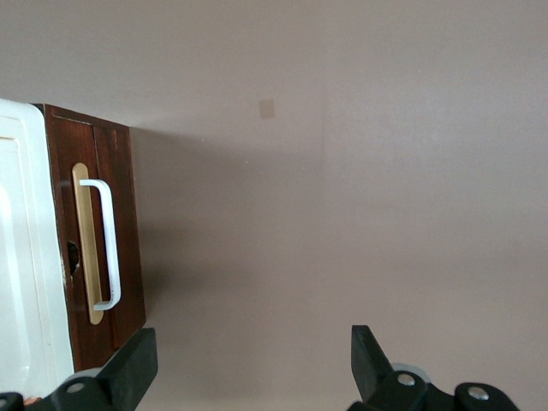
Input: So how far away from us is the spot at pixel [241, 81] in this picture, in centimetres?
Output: It's about 53.3 centimetres away.
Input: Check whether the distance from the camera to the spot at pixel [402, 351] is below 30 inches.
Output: Yes
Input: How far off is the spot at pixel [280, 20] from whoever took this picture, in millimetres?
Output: 519 millimetres, roughly.
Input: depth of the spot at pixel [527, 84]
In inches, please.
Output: It's roughly 21.0 inches from the lens.
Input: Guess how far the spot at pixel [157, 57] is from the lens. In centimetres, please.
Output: Roughly 52.7 centimetres from the viewpoint.
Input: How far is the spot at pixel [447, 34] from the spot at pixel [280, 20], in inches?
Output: Approximately 10.4 inches.
